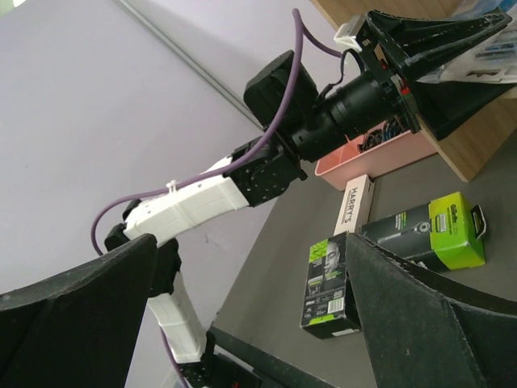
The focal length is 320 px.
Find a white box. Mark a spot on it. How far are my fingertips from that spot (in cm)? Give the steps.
Where the fingertips would meet: pixel (250, 239), depth: about 14.9 cm
White box: pixel (354, 212), depth: about 67.4 cm
Ahead = object depth - fingertip depth = 67.4 - 14.9 = 52.5 cm
Right of the fingertips: about 20.8 cm
Down from the fingertips: about 1.3 cm
Total distance = sqrt(ahead^2 + right^2 + down^2) = sqrt(52.5^2 + 20.8^2 + 1.3^2) = 56.5 cm
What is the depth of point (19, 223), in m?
0.786
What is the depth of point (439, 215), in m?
0.477
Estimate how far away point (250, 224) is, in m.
1.127
